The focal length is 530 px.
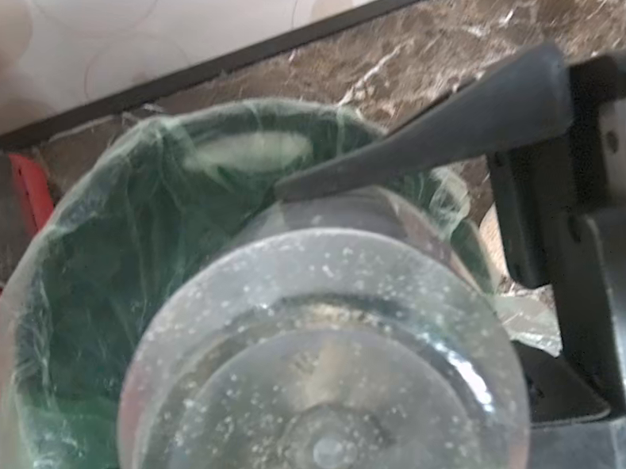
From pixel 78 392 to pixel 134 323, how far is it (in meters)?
0.072

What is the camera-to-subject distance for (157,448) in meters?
0.086

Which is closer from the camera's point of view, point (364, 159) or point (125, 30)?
point (364, 159)

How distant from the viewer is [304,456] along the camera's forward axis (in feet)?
0.284

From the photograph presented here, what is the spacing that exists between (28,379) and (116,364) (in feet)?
0.258

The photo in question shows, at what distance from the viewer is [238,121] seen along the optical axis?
0.269 m

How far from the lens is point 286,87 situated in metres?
0.577

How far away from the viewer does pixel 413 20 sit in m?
0.618

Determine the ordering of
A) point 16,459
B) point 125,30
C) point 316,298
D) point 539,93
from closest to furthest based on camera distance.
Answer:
point 316,298
point 539,93
point 16,459
point 125,30

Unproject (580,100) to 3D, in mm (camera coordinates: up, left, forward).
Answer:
(35, -75, 139)

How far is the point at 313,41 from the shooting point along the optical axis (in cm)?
62.0

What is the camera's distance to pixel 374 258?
85mm

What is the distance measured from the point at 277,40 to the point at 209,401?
58.3 cm

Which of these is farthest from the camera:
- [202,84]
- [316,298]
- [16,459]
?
[202,84]

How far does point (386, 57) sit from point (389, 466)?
0.561 meters

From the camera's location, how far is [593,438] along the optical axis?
0.131m

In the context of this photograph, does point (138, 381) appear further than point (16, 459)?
No

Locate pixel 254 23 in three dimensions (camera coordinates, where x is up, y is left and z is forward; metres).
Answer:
(0.216, 0.058, 0.605)

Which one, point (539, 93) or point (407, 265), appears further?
point (539, 93)

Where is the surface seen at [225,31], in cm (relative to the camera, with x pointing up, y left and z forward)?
(20.3, 8.7, 59.7)

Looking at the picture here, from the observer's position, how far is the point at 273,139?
0.922ft

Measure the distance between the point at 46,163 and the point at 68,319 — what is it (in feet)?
1.079

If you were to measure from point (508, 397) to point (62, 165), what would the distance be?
1.718 feet
